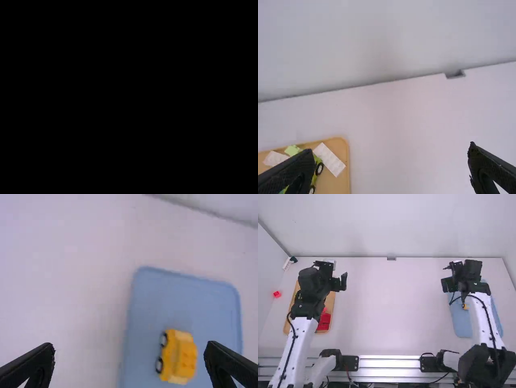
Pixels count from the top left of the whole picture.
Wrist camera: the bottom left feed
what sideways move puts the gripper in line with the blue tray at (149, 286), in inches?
Probably 1.6 in right.

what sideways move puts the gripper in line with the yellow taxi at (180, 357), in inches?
Probably 3.4 in right.

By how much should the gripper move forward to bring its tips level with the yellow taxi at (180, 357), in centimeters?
Roughly 12.4 cm.

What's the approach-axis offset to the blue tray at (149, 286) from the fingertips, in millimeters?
249 mm forward.

